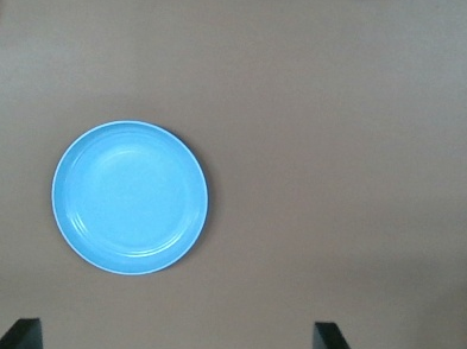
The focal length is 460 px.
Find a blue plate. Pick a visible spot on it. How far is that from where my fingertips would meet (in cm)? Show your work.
Where the fingertips would meet: pixel (181, 332), depth: about 16.4 cm
Blue plate: pixel (130, 196), depth: about 60.0 cm
Forward = object depth - fingertip depth = 60.0 - 16.4 = 43.6 cm
Right of the fingertips: about -9.6 cm
Down from the fingertips: about -2.0 cm
Distance = sqrt(forward^2 + right^2 + down^2) = sqrt(43.6^2 + (-9.6)^2 + (-2.0)^2) = 44.7 cm
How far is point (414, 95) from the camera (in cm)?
57.3
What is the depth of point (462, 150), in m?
0.579
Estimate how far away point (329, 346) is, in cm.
13.0
